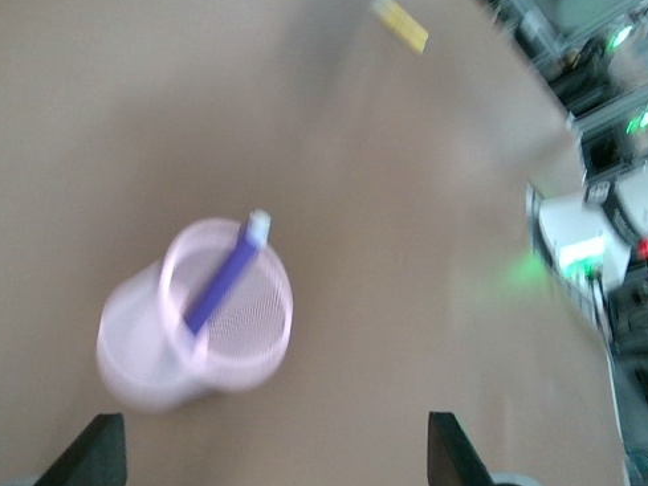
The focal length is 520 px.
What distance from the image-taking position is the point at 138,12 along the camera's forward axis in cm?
48.2

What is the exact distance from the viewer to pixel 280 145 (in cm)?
55.2

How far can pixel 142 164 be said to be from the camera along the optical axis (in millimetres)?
419

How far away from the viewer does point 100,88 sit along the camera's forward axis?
418 mm

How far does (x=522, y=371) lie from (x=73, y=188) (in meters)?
0.619

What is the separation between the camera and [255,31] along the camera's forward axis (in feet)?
1.984

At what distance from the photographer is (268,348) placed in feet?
1.072

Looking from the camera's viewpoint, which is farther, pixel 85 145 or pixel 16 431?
pixel 85 145

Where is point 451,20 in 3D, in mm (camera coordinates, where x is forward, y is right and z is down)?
(1142, 285, -500)

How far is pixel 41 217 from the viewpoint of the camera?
34.4cm

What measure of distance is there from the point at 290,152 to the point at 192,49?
146 mm

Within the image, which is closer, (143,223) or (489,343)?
(143,223)

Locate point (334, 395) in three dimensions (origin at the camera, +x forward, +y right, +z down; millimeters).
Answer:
(466, 9, 137)

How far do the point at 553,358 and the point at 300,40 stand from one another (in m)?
0.605

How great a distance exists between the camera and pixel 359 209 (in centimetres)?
60.7

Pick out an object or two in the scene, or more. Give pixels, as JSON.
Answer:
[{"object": "cup", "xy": [203, 337]}]

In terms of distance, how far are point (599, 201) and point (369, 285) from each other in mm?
657

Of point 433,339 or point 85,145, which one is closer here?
point 85,145
